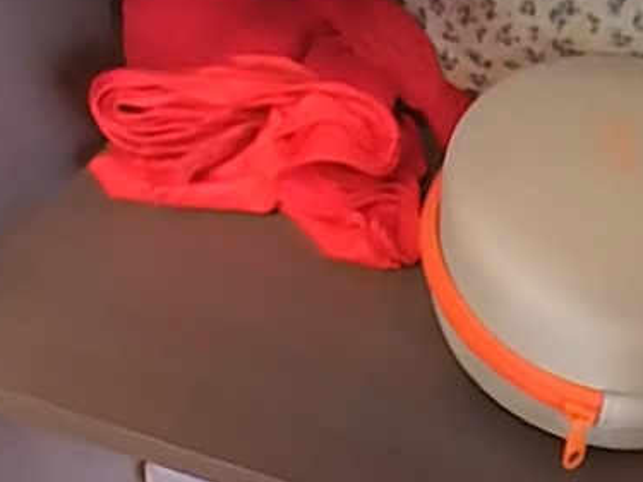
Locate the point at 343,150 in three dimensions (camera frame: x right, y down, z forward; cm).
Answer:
(1.0, -4.2, 45.5)

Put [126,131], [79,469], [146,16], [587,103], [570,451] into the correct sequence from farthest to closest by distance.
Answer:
[79,469] → [146,16] → [126,131] → [587,103] → [570,451]

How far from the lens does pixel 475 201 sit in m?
0.387

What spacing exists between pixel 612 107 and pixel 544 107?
1.15 inches

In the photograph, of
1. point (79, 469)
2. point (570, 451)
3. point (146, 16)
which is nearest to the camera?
point (570, 451)

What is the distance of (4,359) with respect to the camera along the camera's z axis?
52.9 centimetres

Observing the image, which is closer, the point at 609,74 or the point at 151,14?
the point at 609,74

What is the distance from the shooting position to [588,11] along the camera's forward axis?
0.456 metres

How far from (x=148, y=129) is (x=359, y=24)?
12.8 centimetres

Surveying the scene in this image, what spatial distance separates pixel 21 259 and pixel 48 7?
13.5cm

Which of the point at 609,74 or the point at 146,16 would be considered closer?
the point at 609,74

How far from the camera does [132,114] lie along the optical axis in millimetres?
476

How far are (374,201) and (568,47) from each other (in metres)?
0.120

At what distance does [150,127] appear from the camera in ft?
1.568

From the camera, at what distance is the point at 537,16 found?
46.9 cm

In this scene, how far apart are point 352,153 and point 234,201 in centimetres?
7.9

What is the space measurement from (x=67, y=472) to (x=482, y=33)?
0.370 meters

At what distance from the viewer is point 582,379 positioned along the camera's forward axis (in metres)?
0.344

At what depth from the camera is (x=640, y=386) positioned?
1.115ft

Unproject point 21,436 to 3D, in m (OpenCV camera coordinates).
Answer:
(-0.172, 0.112, 0.562)

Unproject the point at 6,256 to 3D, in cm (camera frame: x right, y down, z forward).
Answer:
(-16.4, 0.8, 50.6)

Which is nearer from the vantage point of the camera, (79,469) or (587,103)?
(587,103)

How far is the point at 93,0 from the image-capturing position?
0.538m
